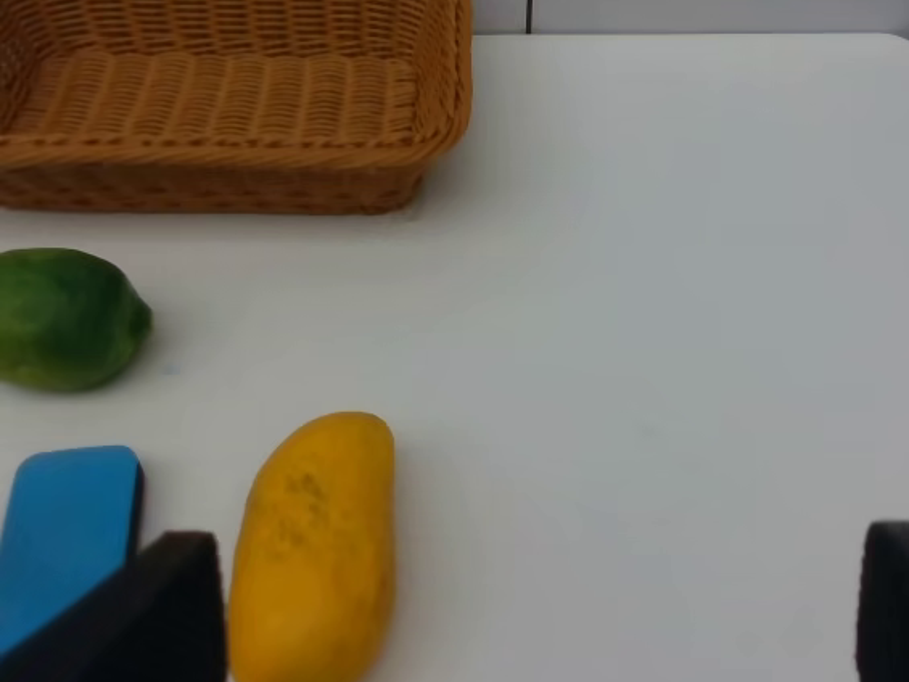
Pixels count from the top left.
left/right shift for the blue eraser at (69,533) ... left by 18.2 cm
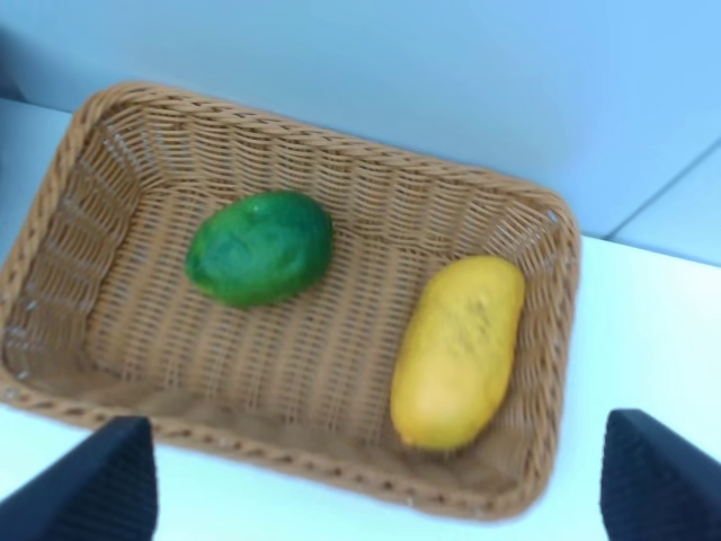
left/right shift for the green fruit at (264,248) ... left by 5.6 cm
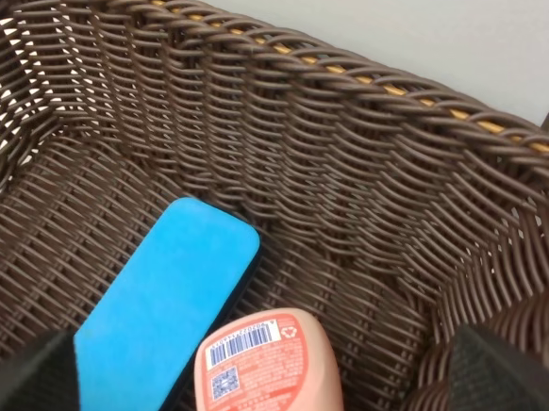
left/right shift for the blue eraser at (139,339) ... left by 5.3 cm
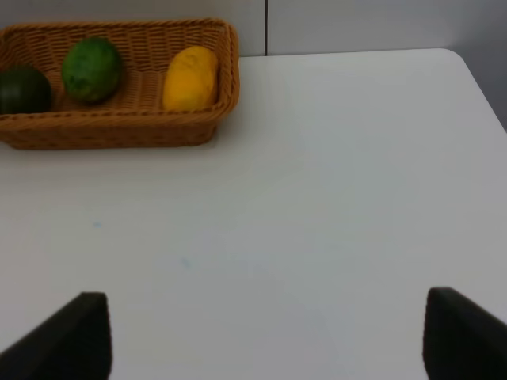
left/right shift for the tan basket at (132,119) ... left by 12.2 cm
